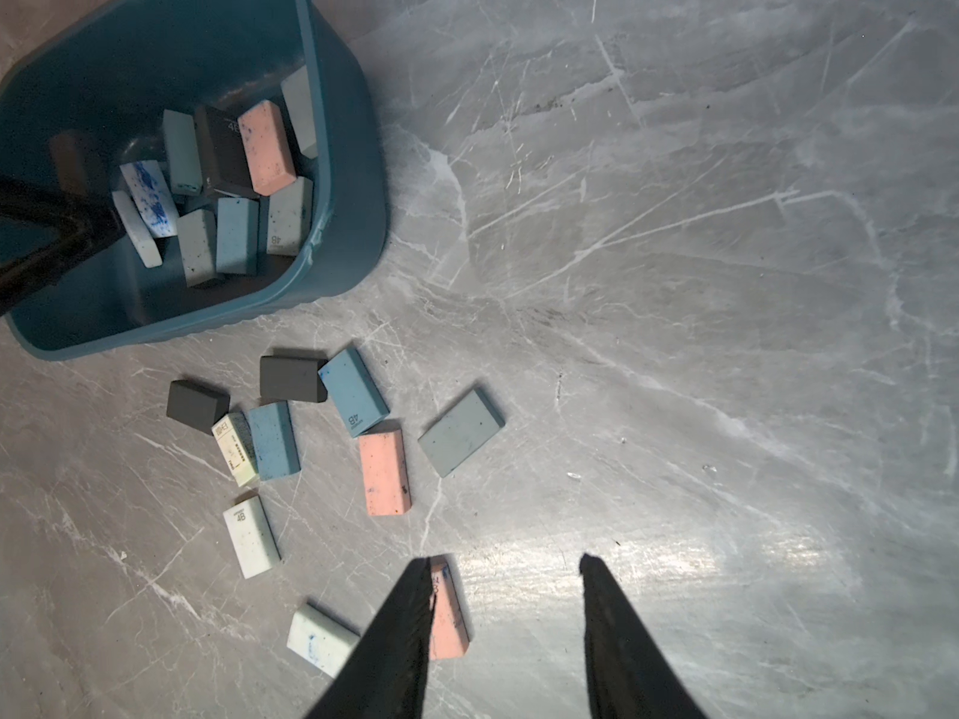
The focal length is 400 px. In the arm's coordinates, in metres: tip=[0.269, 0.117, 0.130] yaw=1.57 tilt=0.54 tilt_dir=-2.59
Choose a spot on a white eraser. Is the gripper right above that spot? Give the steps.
White eraser: pixel (246, 520)
Spot straight below the gripper: (580, 454)
Gap right in the picture ≈ -0.215 m
Gap up in the picture ≈ -0.054 m
Picture right, in the arm's axes = (cos(yaw), sin(yaw)) = (cos(1.57), sin(1.57)) = (0.001, 1.000)
Picture up, in the arm's axes = (-sin(yaw), cos(yaw)) = (-1.000, 0.001)
Move = gap right · picture right + gap up · picture up = -0.215 · (0.001, 1.000) + (-0.054) · (-1.000, 0.001) = (0.054, -0.215) m
New position = tip + move = (0.269, 0.117) + (0.054, -0.215) = (0.323, -0.098) m
Length of the move = √(0.054² + (-0.215)²) = 0.222 m
Lined up (within 0.02 m)? 0.222 ≥ 0.02, so no
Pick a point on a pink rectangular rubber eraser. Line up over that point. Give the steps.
Pink rectangular rubber eraser: pixel (262, 123)
Spot straight below the gripper: (580, 454)
Gap right in the picture ≈ -0.180 m
Gap up in the picture ≈ 0.173 m
Picture right, in the arm's axes = (cos(yaw), sin(yaw)) = (cos(1.57), sin(1.57)) = (0.001, 1.000)
Picture up, in the arm's axes = (-sin(yaw), cos(yaw)) = (-1.000, 0.001)
Move = gap right · picture right + gap up · picture up = -0.180 · (0.001, 1.000) + 0.173 · (-1.000, 0.001) = (-0.173, -0.180) m
New position = tip + move = (0.269, 0.117) + (-0.173, -0.180) = (0.096, -0.063) m
Length of the move = √((-0.173)² + (-0.180)²) = 0.250 m
Lined up already (within 0.02 m)? 0.250 ≥ 0.02, so no
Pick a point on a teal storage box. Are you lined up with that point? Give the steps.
Teal storage box: pixel (154, 56)
Spot straight below the gripper: (580, 454)
Gap right in the picture ≈ -0.241 m
Gap up in the picture ≈ 0.210 m
Picture right, in the arm's axes = (cos(yaw), sin(yaw)) = (cos(1.57), sin(1.57)) = (0.001, 1.000)
Picture up, in the arm's axes = (-sin(yaw), cos(yaw)) = (-1.000, 0.001)
Move = gap right · picture right + gap up · picture up = -0.241 · (0.001, 1.000) + 0.210 · (-1.000, 0.001) = (-0.210, -0.241) m
New position = tip + move = (0.269, 0.117) + (-0.210, -0.241) = (0.059, -0.124) m
Length of the move = √((-0.210)² + (-0.241)²) = 0.320 m
Lined up (within 0.02 m)? 0.320 ≥ 0.02, so no
